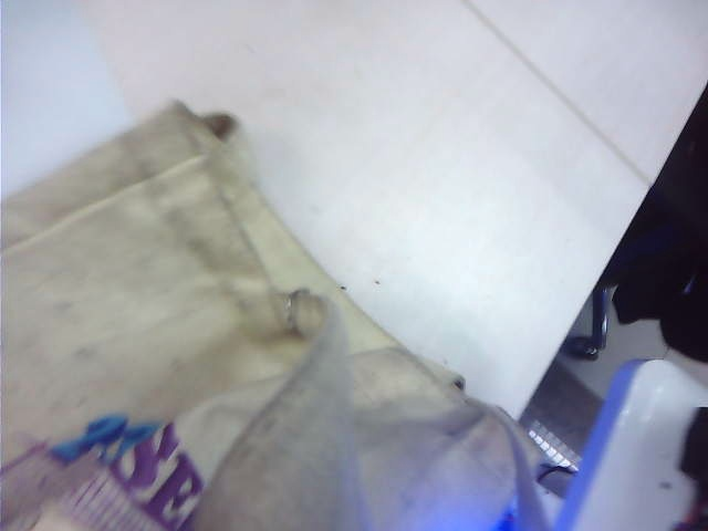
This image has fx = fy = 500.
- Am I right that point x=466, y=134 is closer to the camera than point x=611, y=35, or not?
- yes
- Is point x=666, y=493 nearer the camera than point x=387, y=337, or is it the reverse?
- point x=387, y=337
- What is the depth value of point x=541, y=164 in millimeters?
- ~375 millimeters
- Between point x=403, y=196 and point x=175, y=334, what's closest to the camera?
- point x=175, y=334
